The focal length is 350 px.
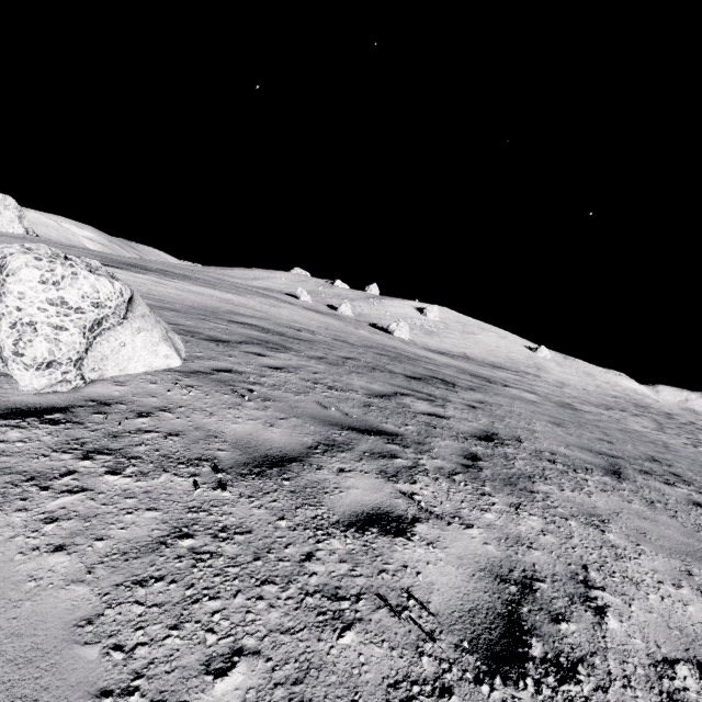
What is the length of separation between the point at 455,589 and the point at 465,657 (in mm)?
444

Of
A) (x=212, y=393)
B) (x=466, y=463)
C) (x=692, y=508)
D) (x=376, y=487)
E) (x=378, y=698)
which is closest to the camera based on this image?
(x=378, y=698)

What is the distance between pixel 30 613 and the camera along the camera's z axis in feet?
5.15

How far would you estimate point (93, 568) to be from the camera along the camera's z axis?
185cm

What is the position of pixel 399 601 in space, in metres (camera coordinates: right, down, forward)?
(0.29, 1.47, 2.06)

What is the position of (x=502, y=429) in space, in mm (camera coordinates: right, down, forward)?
(2979, 1538, 6883)

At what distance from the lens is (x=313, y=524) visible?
255cm

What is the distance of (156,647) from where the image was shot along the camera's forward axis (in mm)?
1545

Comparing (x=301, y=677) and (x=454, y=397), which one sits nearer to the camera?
(x=301, y=677)

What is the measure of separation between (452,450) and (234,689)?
3760 millimetres

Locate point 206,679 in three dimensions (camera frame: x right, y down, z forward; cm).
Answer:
(-60, 137, 147)

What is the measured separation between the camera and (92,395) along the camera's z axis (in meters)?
3.82

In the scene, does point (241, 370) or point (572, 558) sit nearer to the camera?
point (572, 558)

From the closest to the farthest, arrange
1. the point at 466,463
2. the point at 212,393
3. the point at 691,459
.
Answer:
the point at 466,463, the point at 212,393, the point at 691,459

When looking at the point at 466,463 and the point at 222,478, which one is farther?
the point at 466,463

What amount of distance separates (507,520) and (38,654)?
3.21 metres

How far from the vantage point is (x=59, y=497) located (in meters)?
2.28

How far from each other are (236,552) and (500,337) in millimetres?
80498

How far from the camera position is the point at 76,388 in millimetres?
3617

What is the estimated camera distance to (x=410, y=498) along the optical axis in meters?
3.18

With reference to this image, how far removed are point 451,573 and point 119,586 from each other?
1.97m

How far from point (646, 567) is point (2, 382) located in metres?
6.35

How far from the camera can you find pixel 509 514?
3266mm
